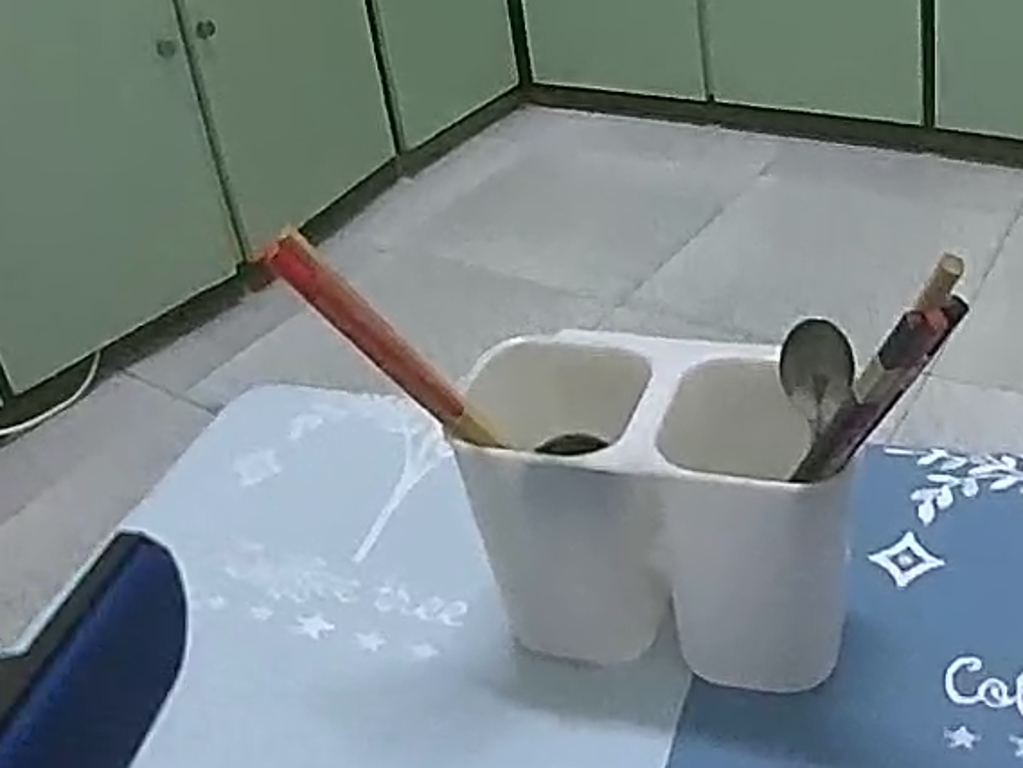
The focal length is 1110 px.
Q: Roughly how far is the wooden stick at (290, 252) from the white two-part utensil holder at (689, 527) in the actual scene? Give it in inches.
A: 6.6 in.
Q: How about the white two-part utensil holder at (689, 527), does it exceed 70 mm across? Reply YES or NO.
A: YES.
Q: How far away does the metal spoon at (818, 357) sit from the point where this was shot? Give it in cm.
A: 40.5 cm.
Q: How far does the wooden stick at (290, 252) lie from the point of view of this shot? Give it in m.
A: 0.354 m.
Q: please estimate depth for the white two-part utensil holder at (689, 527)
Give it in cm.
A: 38.4 cm.
